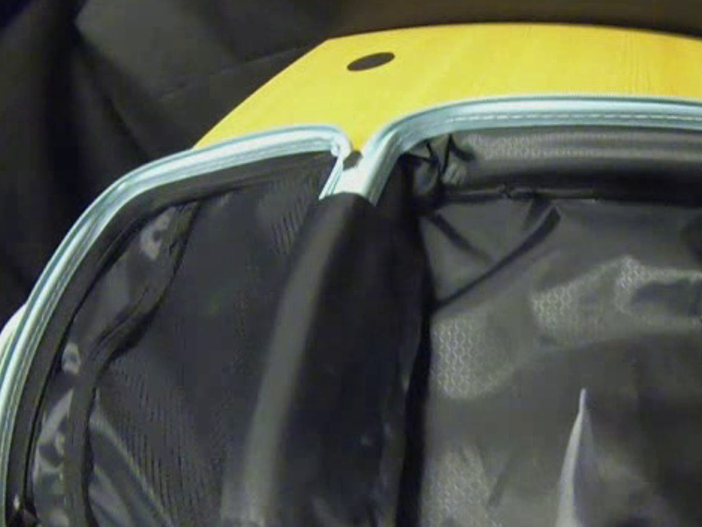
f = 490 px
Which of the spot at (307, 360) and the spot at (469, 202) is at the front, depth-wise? spot at (307, 360)
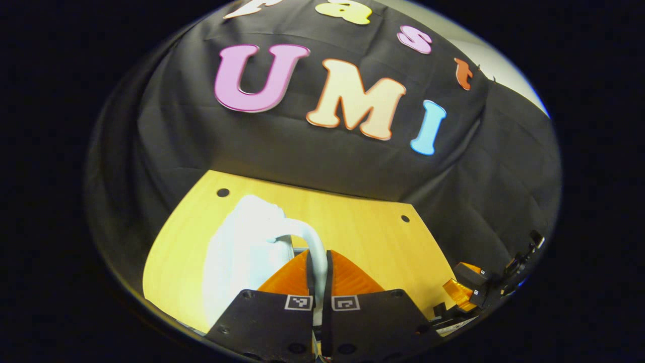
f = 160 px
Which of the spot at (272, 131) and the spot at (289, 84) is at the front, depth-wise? spot at (289, 84)
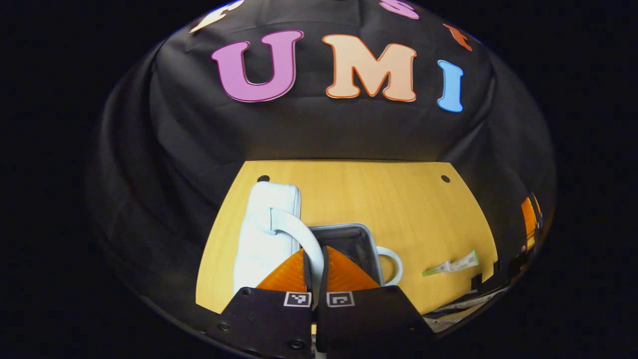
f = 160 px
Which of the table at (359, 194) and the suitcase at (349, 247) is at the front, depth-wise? suitcase
